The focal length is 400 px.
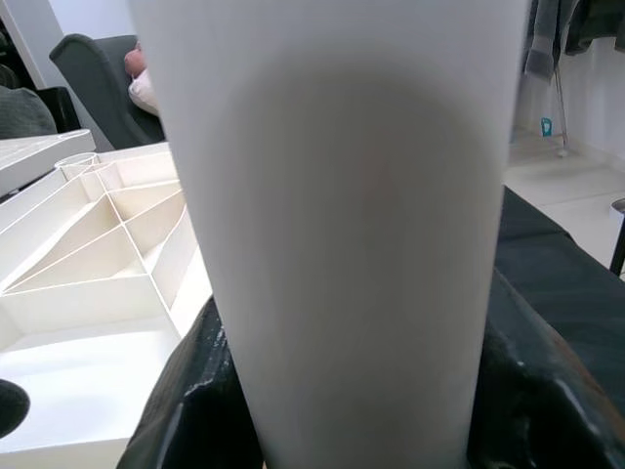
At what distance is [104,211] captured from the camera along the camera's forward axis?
0.392 metres

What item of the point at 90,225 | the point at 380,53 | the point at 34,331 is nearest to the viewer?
the point at 380,53

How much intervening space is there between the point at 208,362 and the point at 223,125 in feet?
0.112

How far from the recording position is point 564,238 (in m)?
0.320

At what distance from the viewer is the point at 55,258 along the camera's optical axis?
0.983 feet

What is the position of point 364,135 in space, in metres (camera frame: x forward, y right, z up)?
(0.045, 0.005, 0.009)

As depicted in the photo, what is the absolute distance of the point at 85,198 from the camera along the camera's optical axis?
0.436 metres

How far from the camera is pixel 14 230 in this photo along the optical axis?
0.347 meters

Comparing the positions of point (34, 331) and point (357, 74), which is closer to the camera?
point (357, 74)

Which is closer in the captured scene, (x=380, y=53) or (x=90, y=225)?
(x=380, y=53)

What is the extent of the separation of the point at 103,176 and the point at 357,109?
19.75 inches

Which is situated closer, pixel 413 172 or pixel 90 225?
pixel 413 172

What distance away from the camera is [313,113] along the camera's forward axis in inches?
1.72

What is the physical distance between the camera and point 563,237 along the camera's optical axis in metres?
0.322

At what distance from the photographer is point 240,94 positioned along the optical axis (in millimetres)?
44

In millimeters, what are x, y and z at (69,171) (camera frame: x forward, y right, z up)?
(464, -288, 56)

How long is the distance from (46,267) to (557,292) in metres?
0.348

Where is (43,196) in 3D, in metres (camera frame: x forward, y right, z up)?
(0.423, -0.291, 0.024)

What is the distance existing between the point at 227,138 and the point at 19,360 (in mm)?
273

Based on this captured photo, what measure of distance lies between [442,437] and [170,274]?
24.8 centimetres

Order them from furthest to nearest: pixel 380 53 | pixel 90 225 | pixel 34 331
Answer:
1. pixel 90 225
2. pixel 34 331
3. pixel 380 53

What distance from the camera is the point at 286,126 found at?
45 mm
